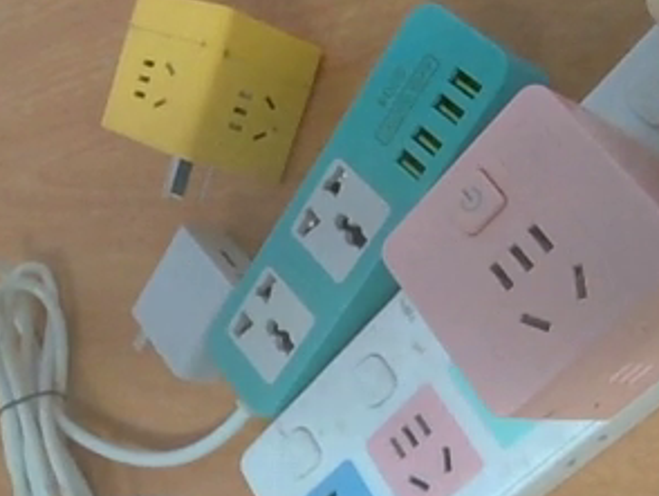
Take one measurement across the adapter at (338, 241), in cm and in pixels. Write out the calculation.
True span ≈ 15.6 cm
Opposite edges: (235, 387), (485, 36)
Span in the image = √((485 − 235)² + (387 − 36)²) = 431 px
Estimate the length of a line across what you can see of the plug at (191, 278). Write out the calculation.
True span ≈ 6.3 cm
Opposite edges: (168, 368), (205, 227)
Span in the image = √((205 − 168)² + (368 − 227)²) = 146 px
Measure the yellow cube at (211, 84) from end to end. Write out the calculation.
True span ≈ 7.8 cm
Opposite edges: (119, 57), (302, 111)
Span in the image = √((302 − 119)² + (111 − 57)²) = 191 px
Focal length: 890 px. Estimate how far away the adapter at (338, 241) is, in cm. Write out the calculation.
Depth = focal length × true span ÷ span in the image = 890 × 15.6 ÷ 431 = 32.2 cm
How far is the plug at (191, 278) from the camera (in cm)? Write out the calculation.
Depth = focal length × true span ÷ span in the image = 890 × 6.3 ÷ 146 = 38.4 cm
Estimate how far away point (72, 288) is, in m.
0.48
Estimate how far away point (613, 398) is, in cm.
23.1
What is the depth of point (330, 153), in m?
0.32
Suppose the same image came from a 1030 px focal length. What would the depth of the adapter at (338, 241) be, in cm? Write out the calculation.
Depth = focal length × true span ÷ span in the image = 1030 × 15.6 ÷ 431 = 37.3 cm
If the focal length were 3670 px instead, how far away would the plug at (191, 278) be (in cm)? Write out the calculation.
Depth = focal length × true span ÷ span in the image = 3670 × 6.3 ÷ 146 = 158.4 cm
